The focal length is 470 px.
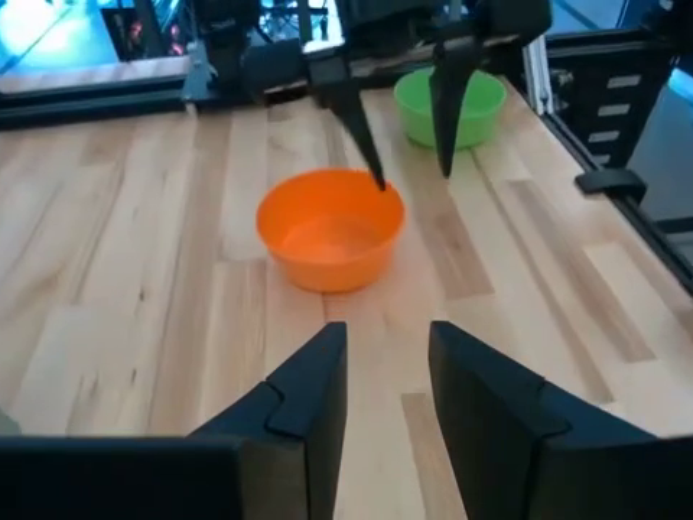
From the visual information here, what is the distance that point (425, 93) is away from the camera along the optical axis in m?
0.548

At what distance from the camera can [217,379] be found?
12.66 inches

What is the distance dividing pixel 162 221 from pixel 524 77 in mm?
472

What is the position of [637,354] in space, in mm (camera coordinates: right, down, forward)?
(199, 65, 315)

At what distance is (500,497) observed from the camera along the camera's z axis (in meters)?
0.069

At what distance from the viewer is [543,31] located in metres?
0.281

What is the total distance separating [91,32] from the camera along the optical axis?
136.28 inches

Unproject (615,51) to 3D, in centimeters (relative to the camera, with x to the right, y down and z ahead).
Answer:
(36.2, -28.0, 62.3)

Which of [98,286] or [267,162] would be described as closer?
[98,286]

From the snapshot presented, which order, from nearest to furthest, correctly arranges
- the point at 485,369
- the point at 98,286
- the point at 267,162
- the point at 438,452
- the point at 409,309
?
the point at 485,369, the point at 438,452, the point at 409,309, the point at 98,286, the point at 267,162

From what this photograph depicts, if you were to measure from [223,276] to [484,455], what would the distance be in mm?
341

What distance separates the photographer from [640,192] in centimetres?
44.1

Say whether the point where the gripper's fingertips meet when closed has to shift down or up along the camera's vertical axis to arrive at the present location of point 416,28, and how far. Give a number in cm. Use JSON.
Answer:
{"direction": "up", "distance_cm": 16.2}

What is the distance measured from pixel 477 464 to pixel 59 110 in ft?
2.269

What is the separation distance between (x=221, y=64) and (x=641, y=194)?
49.3cm

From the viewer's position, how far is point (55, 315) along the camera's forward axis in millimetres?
372

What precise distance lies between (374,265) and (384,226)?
0.061m

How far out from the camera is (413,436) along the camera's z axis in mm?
285

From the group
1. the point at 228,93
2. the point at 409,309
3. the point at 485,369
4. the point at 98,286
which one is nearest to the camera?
the point at 485,369

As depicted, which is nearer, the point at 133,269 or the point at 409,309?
the point at 409,309

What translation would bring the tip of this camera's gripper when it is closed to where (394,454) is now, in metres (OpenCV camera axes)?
(0.018, 0.096, 0.168)

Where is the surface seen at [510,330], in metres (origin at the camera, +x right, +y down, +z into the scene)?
(0.119, 0.051, 0.337)

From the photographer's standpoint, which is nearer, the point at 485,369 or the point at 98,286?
the point at 485,369

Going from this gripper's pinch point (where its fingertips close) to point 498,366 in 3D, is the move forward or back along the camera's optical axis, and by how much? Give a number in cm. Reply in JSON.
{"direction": "back", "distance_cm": 2.9}

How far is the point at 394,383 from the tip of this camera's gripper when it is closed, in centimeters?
21.3

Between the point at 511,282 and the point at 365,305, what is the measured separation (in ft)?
0.385

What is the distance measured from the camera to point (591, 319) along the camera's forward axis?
33.8cm
